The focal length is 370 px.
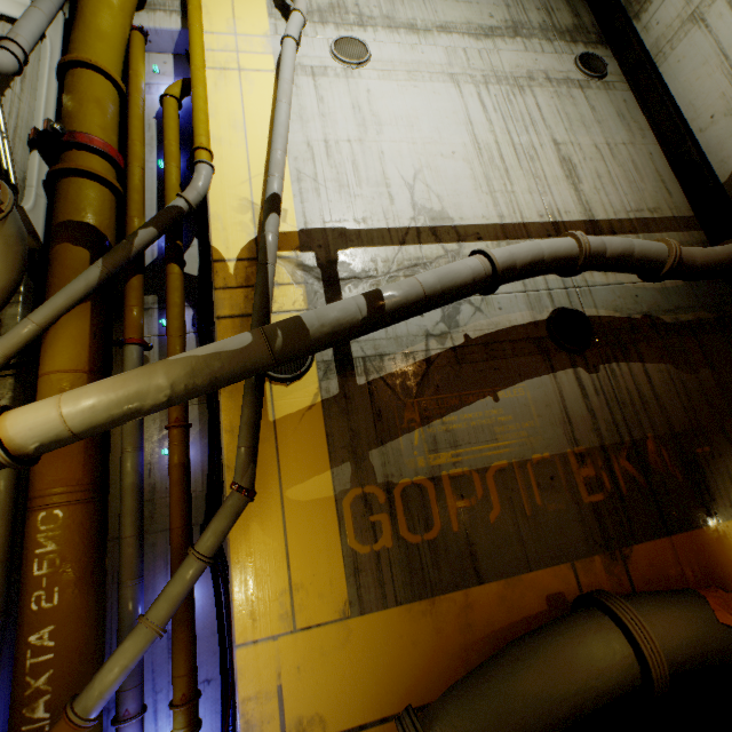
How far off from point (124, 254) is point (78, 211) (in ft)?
3.48

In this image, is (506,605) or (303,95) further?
(303,95)

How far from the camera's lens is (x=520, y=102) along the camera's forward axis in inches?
305

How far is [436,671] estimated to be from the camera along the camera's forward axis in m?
4.30

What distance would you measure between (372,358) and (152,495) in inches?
136

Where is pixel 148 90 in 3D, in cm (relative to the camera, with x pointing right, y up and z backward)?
(-407, 514, -684)

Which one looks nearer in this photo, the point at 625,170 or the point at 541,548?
the point at 541,548

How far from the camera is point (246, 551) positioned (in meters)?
4.38

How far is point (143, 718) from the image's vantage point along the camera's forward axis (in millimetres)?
3912

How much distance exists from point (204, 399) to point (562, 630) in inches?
201

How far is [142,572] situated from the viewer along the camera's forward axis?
4.27 metres

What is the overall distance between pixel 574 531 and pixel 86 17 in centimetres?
1106

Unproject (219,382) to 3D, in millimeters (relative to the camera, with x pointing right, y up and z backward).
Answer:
(-1559, -176, -3883)

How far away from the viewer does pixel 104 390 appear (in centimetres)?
354

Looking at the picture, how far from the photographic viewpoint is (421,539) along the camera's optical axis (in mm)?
4734

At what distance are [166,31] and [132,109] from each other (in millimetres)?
2090

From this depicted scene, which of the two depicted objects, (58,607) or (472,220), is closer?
(58,607)

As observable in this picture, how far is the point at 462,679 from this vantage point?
3592mm

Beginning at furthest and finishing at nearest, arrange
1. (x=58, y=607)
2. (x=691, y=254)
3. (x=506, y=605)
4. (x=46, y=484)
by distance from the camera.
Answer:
(x=691, y=254) > (x=506, y=605) > (x=46, y=484) > (x=58, y=607)

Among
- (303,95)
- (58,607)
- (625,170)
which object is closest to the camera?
(58,607)

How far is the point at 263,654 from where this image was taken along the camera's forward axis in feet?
13.4

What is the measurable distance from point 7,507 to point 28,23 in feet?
20.7

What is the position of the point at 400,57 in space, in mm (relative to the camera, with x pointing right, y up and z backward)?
(722, 6379, -7574)
